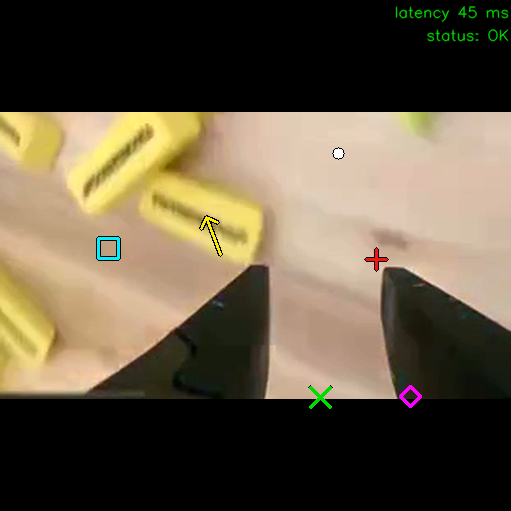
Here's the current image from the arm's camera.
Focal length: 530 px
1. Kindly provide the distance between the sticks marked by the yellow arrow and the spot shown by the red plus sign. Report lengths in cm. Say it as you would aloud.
six centimetres
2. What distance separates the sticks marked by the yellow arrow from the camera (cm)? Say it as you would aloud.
twenty centimetres
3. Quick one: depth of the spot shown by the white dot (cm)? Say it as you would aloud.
eighteen centimetres
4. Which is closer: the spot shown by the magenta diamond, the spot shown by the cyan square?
the spot shown by the magenta diamond
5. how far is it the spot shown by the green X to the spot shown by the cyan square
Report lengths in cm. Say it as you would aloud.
eleven centimetres
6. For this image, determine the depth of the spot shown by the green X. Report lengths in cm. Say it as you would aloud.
twenty-one centimetres
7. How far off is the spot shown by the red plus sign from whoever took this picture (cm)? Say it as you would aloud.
eighteen centimetres
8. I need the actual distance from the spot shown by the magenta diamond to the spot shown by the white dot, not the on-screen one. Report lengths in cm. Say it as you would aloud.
eleven centimetres
